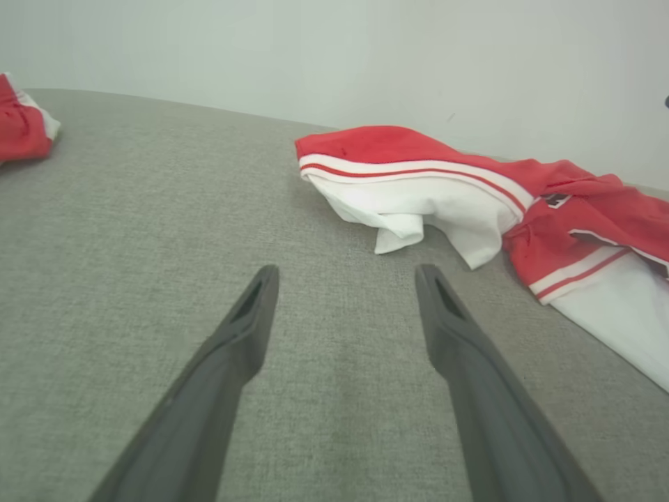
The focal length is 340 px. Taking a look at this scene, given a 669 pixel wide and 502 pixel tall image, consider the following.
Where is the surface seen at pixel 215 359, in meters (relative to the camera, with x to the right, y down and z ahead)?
(-0.025, 0.023, 0.072)

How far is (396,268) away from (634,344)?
0.512 ft

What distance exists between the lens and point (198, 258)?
19.4 cm

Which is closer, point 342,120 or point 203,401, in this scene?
point 203,401

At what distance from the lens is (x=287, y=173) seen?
278 millimetres

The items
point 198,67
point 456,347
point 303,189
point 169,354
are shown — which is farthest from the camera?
point 198,67

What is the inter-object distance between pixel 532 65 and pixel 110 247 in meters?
0.63

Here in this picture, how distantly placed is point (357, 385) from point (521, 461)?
0.352 ft

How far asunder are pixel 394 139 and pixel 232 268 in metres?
0.14

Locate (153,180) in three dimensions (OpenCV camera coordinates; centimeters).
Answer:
(-12.8, -5.0, 24.4)

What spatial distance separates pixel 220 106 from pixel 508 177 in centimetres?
48.8

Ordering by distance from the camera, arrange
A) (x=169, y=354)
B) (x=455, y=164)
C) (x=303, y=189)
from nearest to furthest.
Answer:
(x=169, y=354), (x=455, y=164), (x=303, y=189)

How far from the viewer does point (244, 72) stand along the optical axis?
528mm

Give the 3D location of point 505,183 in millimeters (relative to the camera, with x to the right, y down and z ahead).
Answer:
(110, -43, 214)

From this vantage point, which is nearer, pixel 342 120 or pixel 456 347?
pixel 456 347

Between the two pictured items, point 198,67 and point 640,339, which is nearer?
point 640,339

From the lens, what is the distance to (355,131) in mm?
242

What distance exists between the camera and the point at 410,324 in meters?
0.18

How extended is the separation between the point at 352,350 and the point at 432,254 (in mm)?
96

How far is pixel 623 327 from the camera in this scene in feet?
0.66

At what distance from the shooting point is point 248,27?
1.619 ft

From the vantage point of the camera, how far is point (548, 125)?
583mm

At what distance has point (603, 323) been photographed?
20.2 centimetres
